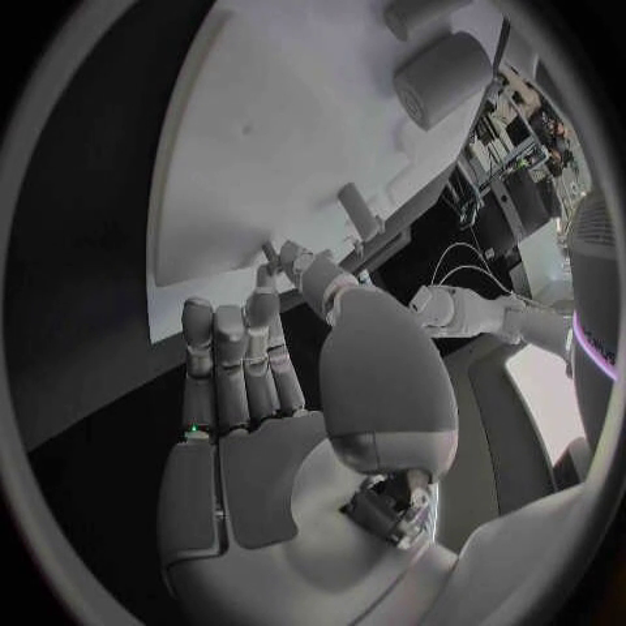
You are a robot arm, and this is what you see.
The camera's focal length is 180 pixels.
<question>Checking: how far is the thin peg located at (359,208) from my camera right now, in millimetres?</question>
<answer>The thin peg located at (359,208) sits about 120 mm away.</answer>
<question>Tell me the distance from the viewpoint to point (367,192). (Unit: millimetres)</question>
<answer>Around 167 mm.</answer>
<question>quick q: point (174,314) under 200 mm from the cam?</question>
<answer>Yes.</answer>
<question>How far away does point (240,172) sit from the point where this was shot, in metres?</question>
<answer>Its depth is about 0.064 m.</answer>
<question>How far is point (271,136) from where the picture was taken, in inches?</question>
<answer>I'd say 2.3 in.</answer>
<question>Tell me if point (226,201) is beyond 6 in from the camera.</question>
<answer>No.</answer>
